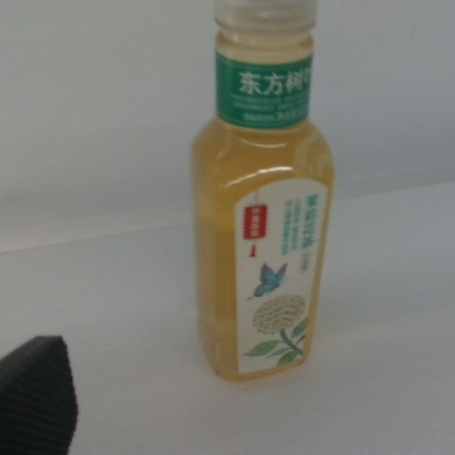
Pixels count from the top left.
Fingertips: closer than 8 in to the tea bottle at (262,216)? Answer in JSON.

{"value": true}

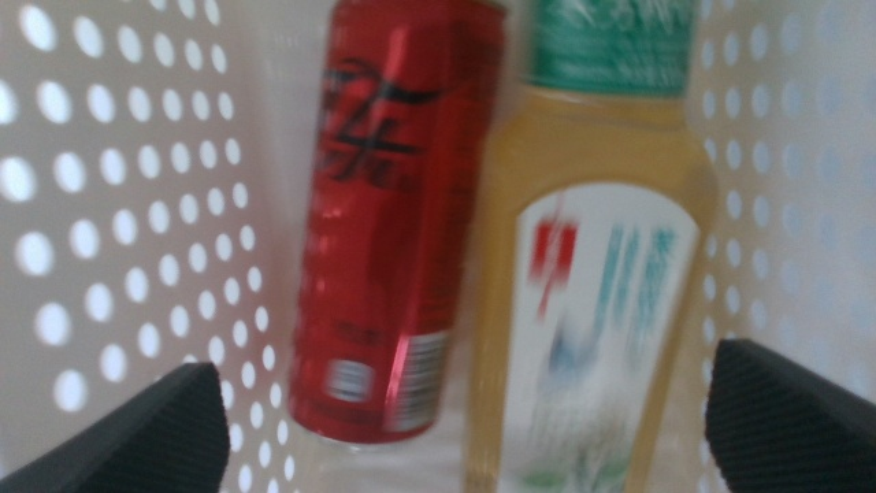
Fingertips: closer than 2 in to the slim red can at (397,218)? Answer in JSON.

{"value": false}

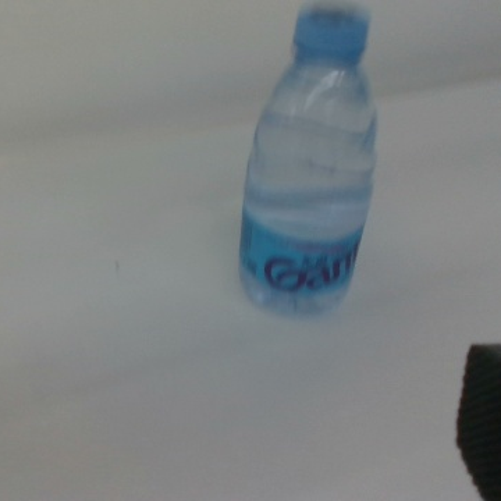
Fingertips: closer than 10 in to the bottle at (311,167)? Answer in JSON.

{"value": true}

